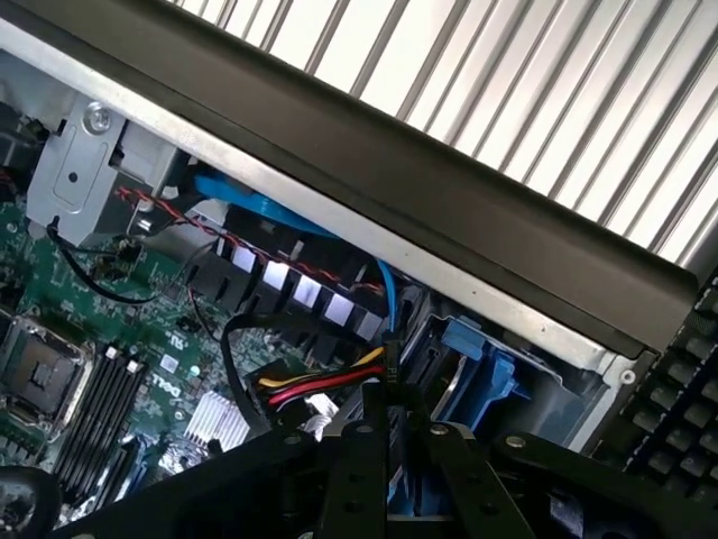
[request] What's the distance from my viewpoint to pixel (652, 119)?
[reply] 305 mm
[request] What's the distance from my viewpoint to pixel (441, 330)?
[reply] 187 mm
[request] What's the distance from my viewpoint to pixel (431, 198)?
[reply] 160 mm
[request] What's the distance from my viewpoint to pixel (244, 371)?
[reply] 346 mm
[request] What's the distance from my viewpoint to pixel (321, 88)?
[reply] 167 mm
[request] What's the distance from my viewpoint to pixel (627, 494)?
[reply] 81 mm
